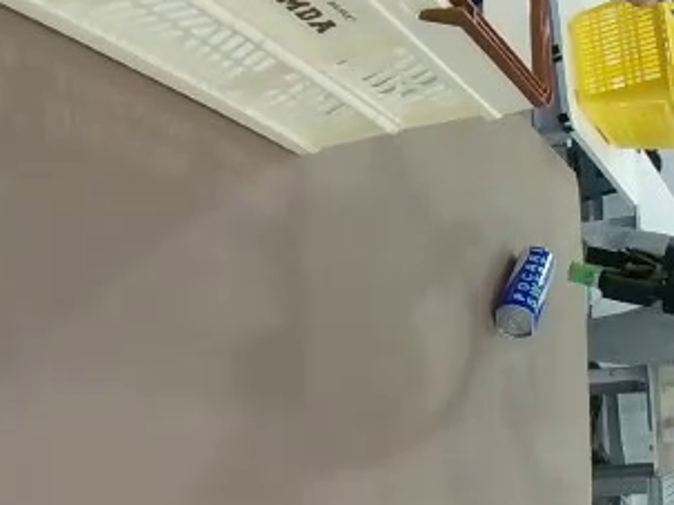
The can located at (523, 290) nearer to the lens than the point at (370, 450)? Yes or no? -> No
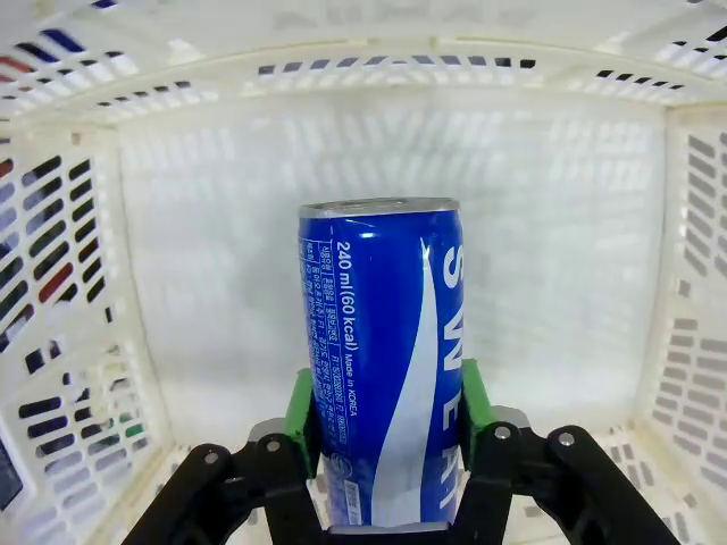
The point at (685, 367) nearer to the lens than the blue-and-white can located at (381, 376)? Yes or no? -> No
